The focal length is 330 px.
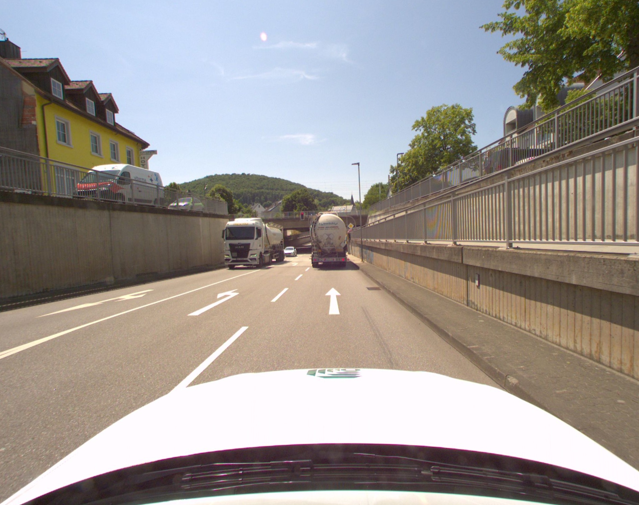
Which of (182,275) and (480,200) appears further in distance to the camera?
(182,275)

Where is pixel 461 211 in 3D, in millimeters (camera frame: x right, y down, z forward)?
(3178, -907, 7202)

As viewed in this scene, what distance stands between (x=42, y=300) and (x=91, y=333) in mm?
5498

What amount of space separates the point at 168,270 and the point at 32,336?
14.3m

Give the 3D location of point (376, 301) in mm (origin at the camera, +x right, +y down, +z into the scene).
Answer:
(1583, 1313, 8968)

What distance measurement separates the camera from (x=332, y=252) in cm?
2226

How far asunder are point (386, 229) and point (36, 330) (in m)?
14.1

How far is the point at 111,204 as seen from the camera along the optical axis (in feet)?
48.3

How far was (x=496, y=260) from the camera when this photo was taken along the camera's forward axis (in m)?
5.47

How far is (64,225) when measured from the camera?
1230 cm

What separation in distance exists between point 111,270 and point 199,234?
33.1 feet

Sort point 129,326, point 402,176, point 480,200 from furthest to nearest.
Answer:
point 402,176 → point 129,326 → point 480,200

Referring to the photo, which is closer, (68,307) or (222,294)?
(68,307)

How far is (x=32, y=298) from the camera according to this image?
10276 millimetres

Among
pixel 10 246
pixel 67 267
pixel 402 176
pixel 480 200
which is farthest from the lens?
pixel 402 176

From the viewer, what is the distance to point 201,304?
29.9 feet

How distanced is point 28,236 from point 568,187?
14.2m

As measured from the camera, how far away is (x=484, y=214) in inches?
242

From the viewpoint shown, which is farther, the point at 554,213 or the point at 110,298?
the point at 110,298

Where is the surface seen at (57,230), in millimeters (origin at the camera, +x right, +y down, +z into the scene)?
(-9299, -784, 11942)

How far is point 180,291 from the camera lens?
39.4ft

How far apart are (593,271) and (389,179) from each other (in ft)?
136

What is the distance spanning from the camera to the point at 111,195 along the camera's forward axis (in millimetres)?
15046
